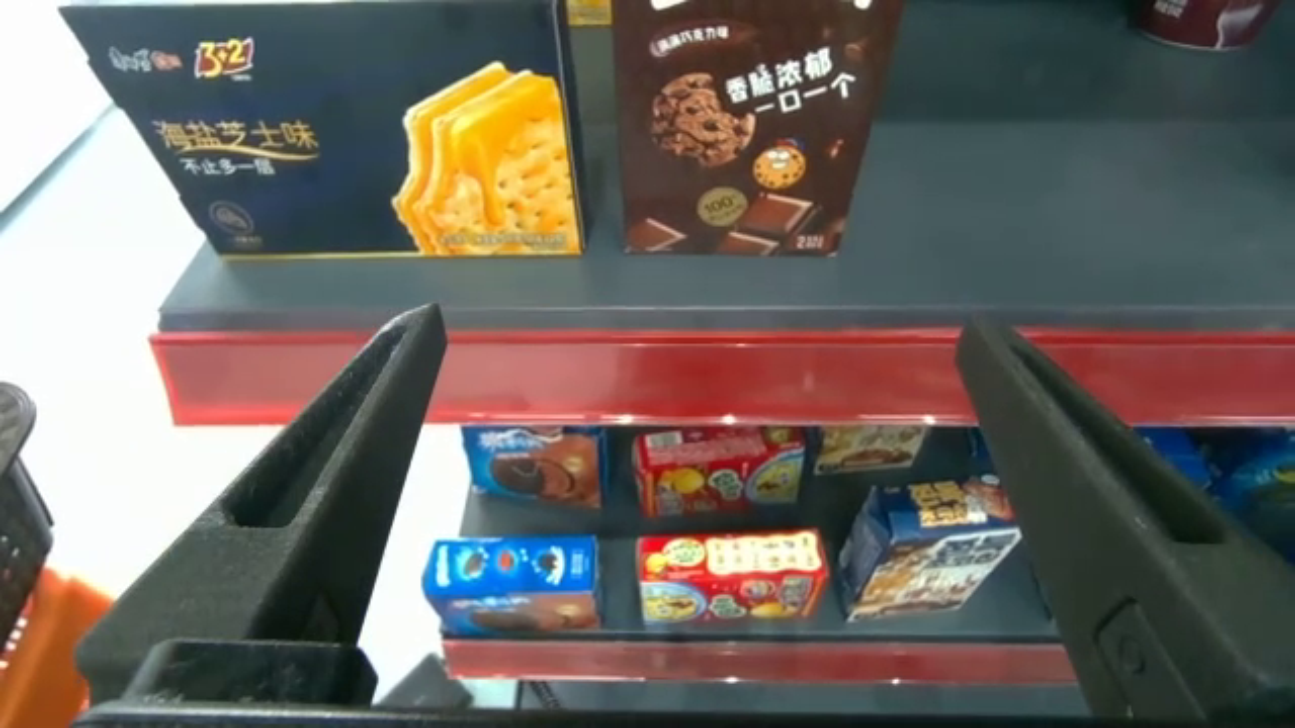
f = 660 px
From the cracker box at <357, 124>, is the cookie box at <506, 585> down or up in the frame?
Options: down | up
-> down
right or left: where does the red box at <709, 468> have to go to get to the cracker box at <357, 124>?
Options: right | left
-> left
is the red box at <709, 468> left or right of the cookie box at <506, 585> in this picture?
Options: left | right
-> right
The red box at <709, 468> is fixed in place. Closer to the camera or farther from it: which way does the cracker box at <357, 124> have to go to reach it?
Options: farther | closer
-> farther
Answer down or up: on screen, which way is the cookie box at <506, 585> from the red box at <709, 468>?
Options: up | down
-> down
